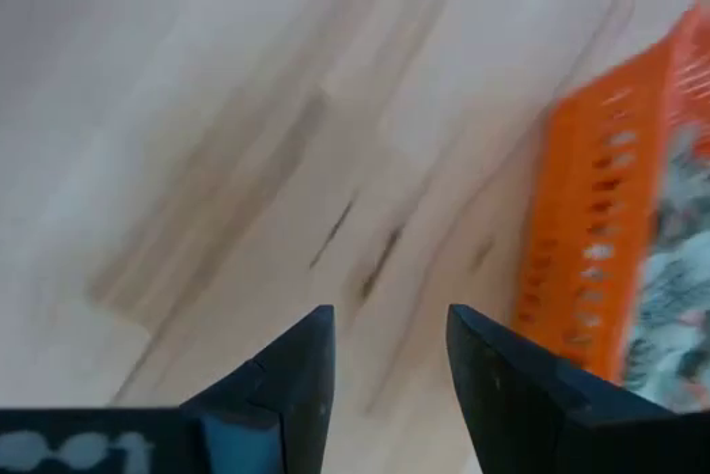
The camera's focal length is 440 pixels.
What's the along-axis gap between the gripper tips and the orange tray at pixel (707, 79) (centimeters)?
Approximately 6.1 centimeters
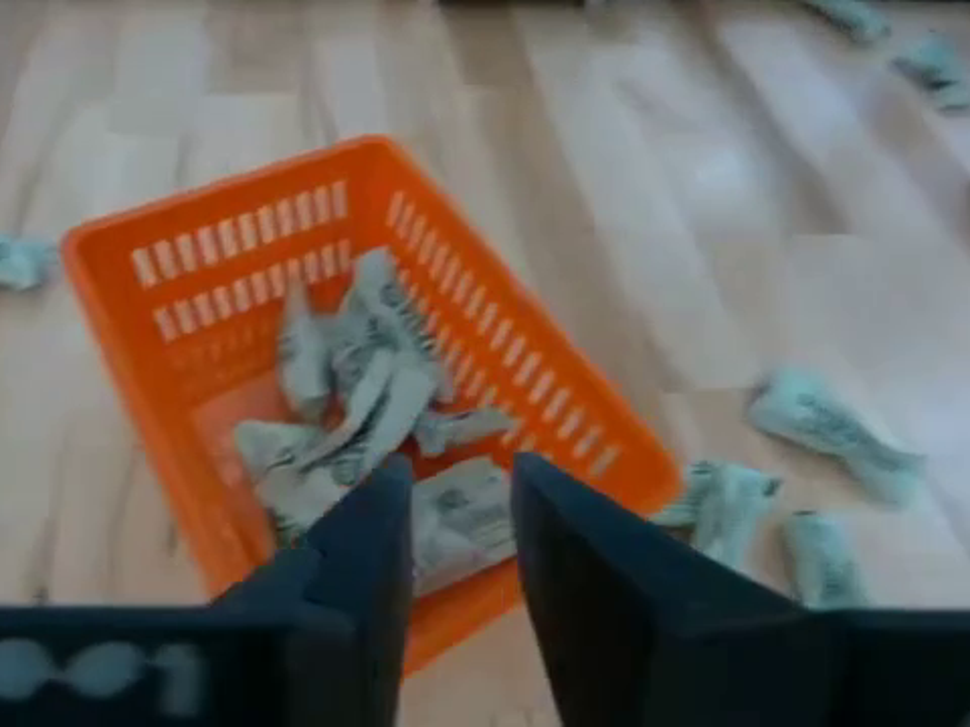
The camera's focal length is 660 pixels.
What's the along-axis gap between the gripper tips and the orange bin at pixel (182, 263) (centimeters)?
Approximately 11.5 centimeters
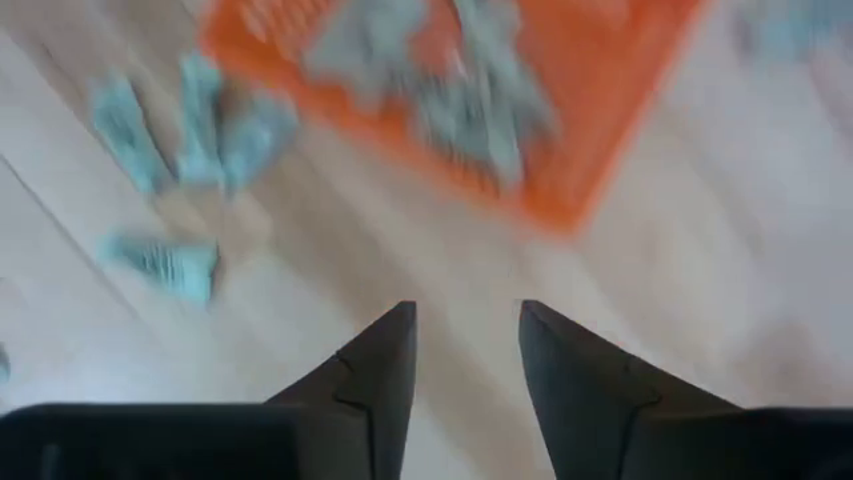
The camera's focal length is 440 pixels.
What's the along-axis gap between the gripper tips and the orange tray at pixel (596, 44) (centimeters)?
Approximately 12.1 centimeters
